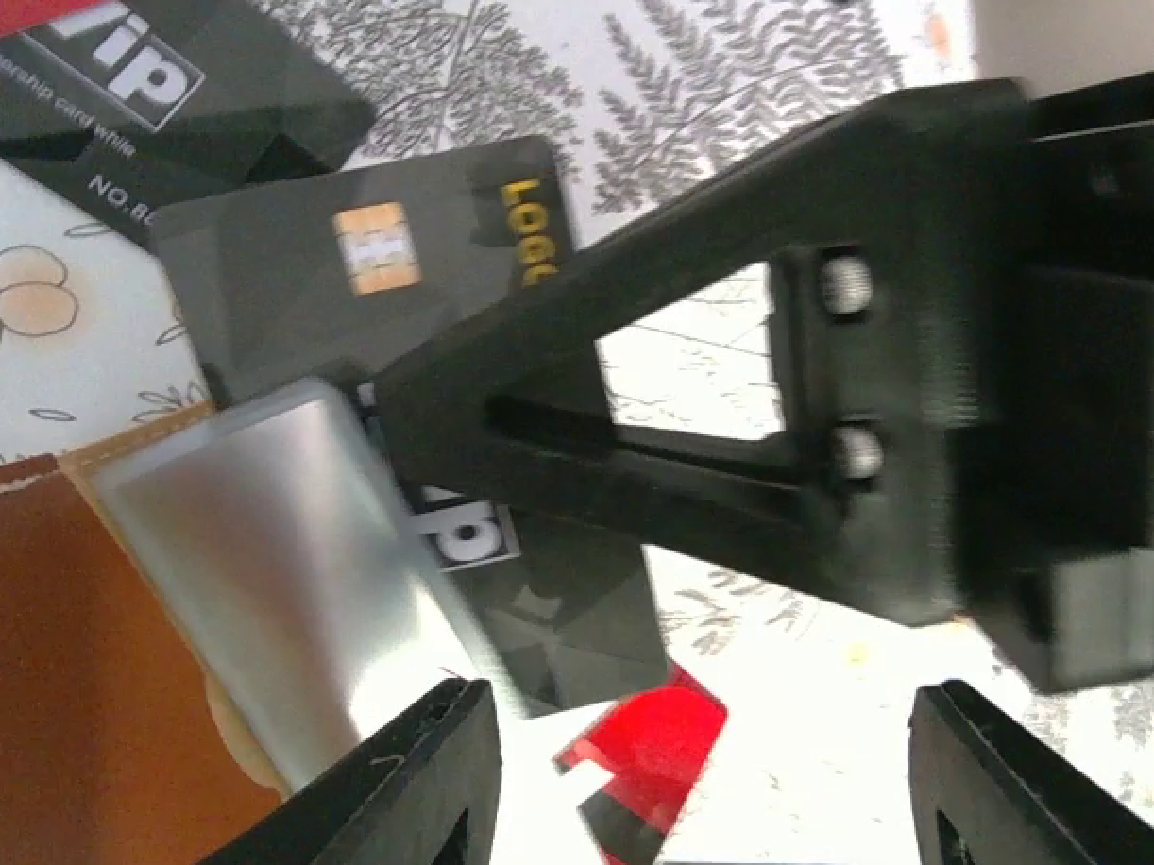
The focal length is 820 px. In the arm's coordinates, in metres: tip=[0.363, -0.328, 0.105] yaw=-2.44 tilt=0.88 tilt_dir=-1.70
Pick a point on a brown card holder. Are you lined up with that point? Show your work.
Brown card holder: at (8, 813)
Where the gripper would land if lowered straight down: (539, 677)
Offset right in the image ≈ -0.062 m
Offset up in the image ≈ -0.019 m
Image right, in the arm's axes = (cos(yaw), sin(yaw)) = (cos(-2.44), sin(-2.44)) = (-0.764, -0.645)
Image up, in the arm's axes = (-sin(yaw), cos(yaw)) = (0.645, -0.764)
Move = offset right × image right + offset up × image up = -0.062 × (-0.764, -0.645) + (-0.019) × (0.645, -0.764) = (0.035, 0.055) m
New position = tip + move = (0.363, -0.328) + (0.035, 0.055) = (0.398, -0.273) m
Distance to move = √(0.035² + 0.055²) = 0.065 m
Lined up (within 0.02 m)? 0.065 ≥ 0.02, so no
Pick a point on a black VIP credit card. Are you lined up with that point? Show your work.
Black VIP credit card: at (152, 101)
Where the gripper would land if lowered straight down: (539, 677)
Offset right in the image ≈ -0.050 m
Offset up in the image ≈ 0.101 m
Image right, in the arm's axes = (cos(yaw), sin(yaw)) = (cos(-2.44), sin(-2.44)) = (-0.764, -0.645)
Image up, in the arm's axes = (-sin(yaw), cos(yaw)) = (0.645, -0.764)
Move = offset right × image right + offset up × image up = -0.050 × (-0.764, -0.645) + 0.101 × (0.645, -0.764) = (0.103, -0.045) m
New position = tip + move = (0.363, -0.328) + (0.103, -0.045) = (0.466, -0.373) m
Distance to move = √(0.103² + (-0.045)²) = 0.112 m
Lined up (within 0.02 m)? 0.112 ≥ 0.02, so no
